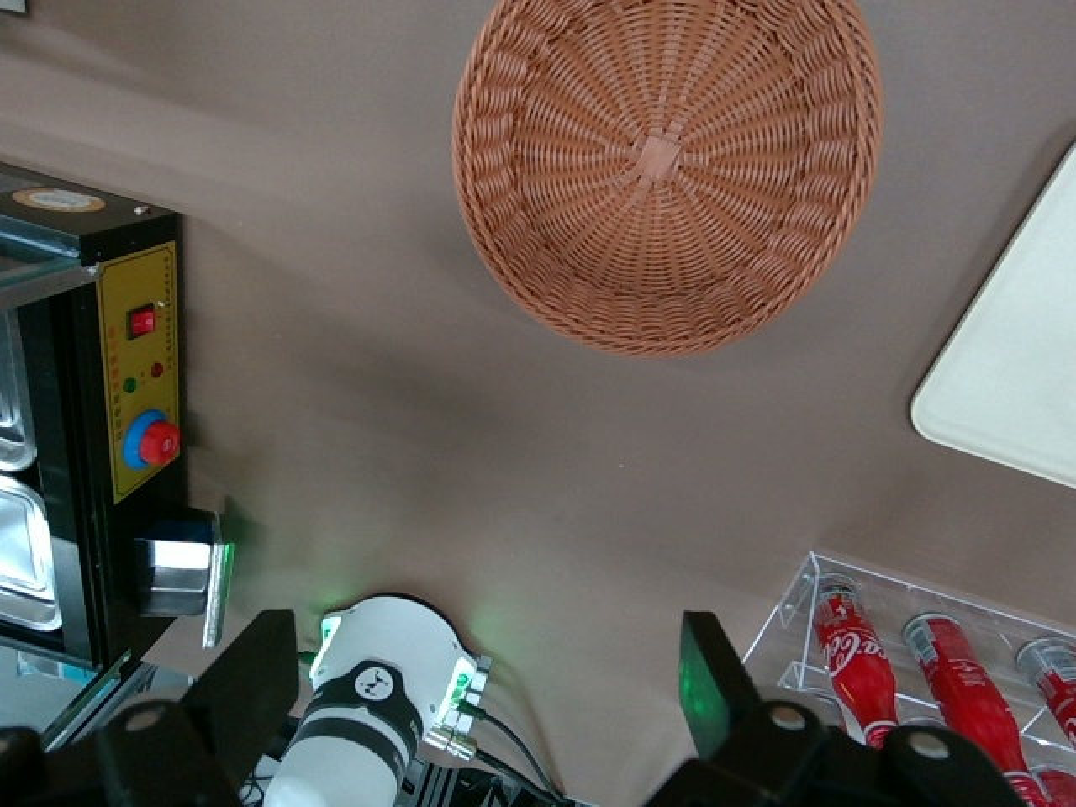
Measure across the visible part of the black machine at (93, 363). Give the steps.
True size ≈ 47.2 cm
Opposite edges: (93, 189), (93, 666)
Size in pixels = 666 - 189 = 477 px
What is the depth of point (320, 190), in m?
0.552
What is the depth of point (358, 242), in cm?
56.6
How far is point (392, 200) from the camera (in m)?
0.547
